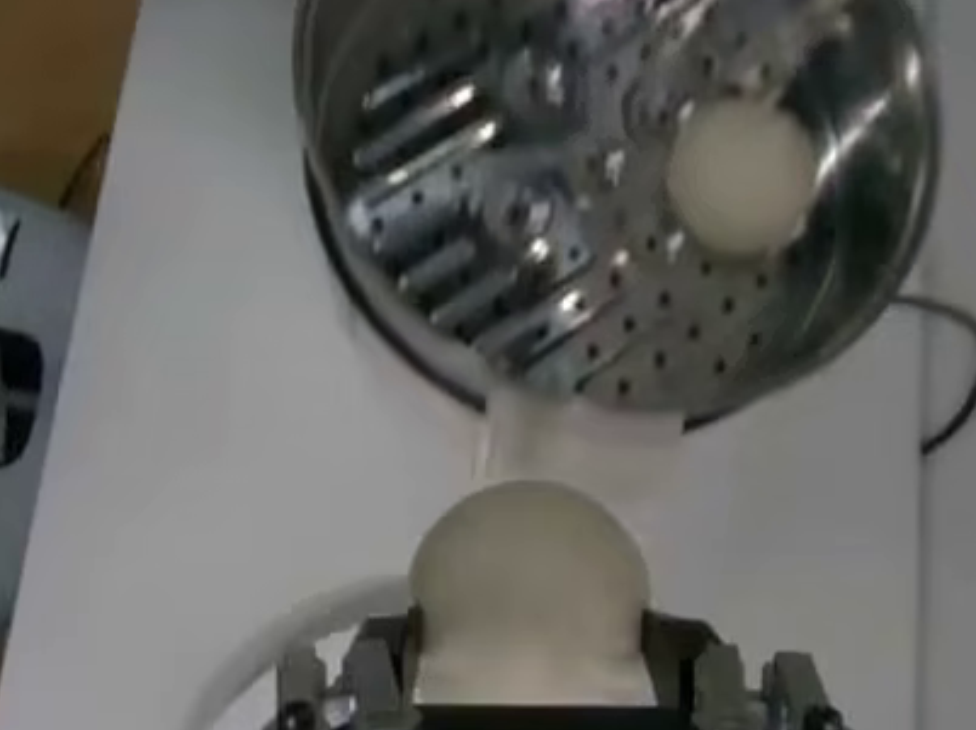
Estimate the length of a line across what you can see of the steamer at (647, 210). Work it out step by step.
Physical span ≈ 26.8 cm
Opposite edges: (319, 210), (931, 210)
Span in the image = 931 - 319 = 612 px
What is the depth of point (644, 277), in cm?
41.0
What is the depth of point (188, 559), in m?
0.494
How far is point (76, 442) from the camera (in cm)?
49.5
